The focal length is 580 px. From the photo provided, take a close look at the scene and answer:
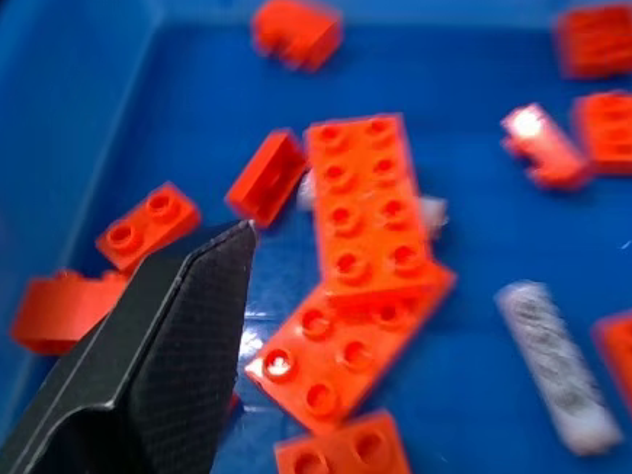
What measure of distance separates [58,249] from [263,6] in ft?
0.408

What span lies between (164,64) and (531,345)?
0.588 feet

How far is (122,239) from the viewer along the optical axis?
0.187m

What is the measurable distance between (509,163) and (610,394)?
82mm

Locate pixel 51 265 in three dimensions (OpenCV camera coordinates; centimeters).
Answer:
(-8.2, 0.9, 18.7)

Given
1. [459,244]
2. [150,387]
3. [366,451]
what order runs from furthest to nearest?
1. [459,244]
2. [366,451]
3. [150,387]

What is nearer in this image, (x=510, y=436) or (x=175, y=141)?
(x=510, y=436)

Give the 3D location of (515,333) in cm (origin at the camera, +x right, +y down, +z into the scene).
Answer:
(5.8, 2.8, 16.6)

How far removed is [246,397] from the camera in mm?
162

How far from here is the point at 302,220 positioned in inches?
7.57

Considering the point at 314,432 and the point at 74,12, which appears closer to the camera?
the point at 314,432

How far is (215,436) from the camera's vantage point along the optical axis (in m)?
0.081

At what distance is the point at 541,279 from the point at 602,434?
49 millimetres

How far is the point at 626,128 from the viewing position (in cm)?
18.7

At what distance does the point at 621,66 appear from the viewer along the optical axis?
8.08 inches

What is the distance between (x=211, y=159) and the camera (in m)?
0.210

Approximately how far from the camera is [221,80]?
0.755 ft

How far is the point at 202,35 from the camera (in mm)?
244

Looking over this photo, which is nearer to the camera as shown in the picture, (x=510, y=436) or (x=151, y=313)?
(x=151, y=313)

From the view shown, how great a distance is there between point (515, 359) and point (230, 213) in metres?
0.102

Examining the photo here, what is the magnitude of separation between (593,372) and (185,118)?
0.545 feet

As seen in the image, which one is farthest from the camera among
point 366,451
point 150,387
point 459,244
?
point 459,244

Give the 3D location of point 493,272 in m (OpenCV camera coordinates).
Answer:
(0.056, 0.011, 0.177)
